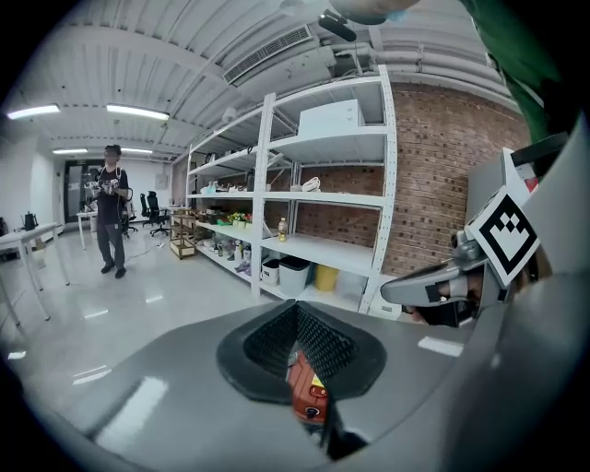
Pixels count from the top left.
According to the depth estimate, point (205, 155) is 2.26 m from the camera.
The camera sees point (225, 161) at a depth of 1.49 m.
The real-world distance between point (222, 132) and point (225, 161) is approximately 0.43 m.
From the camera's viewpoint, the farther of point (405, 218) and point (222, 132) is point (222, 132).
